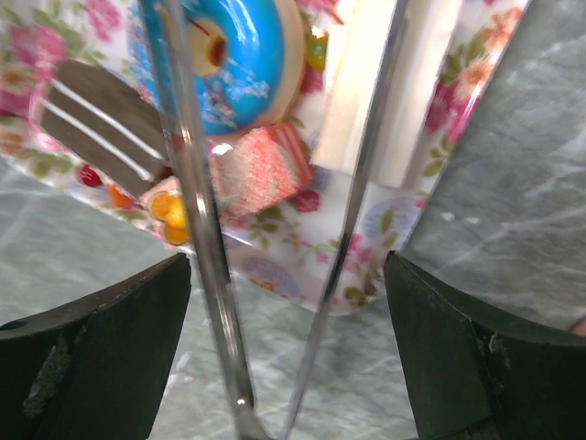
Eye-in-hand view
Prompt: How far into the scene is the floral tray at pixel [276, 275], counting from the camera?
Response: 6.8 inches.

Prompt: What is the depth value of the blue donut at pixel [233, 55]?
Response: 5.0 inches.

Prompt: Is the camera more than 8.8 inches away from the surface at [546, 168]? Reply YES or NO.
Response: NO.

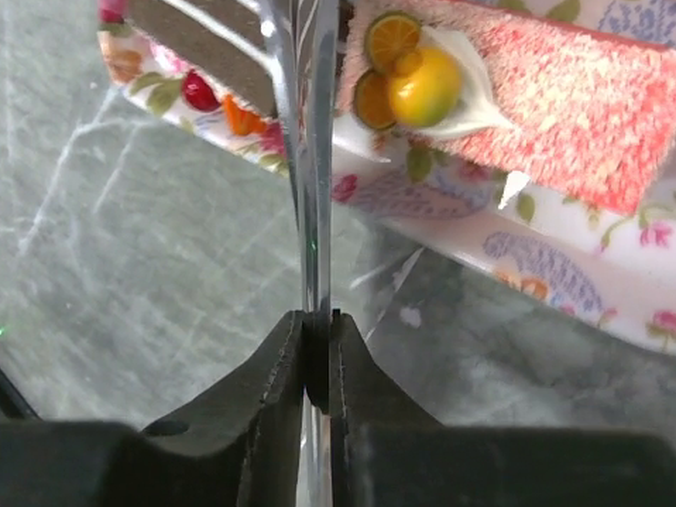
Prompt: How far into the scene is the toy cakes at pixel [553, 102], counting from the camera?
Response: 3.8 inches.

Prompt: What is the depth value of the floral tray at pixel [668, 273]?
Response: 4.9 inches.

Prompt: Is the camera more than 1.8 inches away from the surface at [531, 85]? Reply YES or NO.
Response: YES.

